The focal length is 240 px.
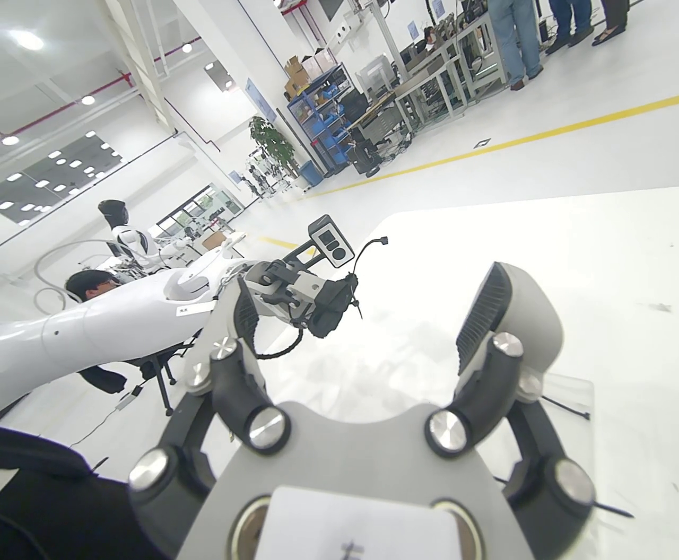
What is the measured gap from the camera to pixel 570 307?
252 millimetres

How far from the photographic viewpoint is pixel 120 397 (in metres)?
2.751

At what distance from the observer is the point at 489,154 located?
6.902 feet

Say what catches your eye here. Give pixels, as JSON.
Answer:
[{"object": "clear plate", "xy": [575, 390]}]

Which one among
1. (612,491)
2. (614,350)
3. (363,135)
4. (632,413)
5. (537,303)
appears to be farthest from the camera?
(363,135)

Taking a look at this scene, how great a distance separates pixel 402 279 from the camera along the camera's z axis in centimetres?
44.4

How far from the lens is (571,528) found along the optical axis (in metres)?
0.048

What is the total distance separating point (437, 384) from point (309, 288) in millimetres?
191

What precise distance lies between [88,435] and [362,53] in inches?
258.07

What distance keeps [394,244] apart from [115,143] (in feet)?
22.368

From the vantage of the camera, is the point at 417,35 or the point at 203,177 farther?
the point at 203,177

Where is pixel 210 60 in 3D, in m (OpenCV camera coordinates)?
(-3.163, -4.268, 5.000)

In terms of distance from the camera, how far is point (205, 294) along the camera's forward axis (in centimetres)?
28.5

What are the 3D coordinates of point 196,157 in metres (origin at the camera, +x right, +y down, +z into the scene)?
(-3.645, -2.327, 5.265)

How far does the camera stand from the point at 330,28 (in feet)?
16.639

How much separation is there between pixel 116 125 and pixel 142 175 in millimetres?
1030

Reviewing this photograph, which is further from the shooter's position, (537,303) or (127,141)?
(127,141)

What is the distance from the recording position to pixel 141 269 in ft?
7.365
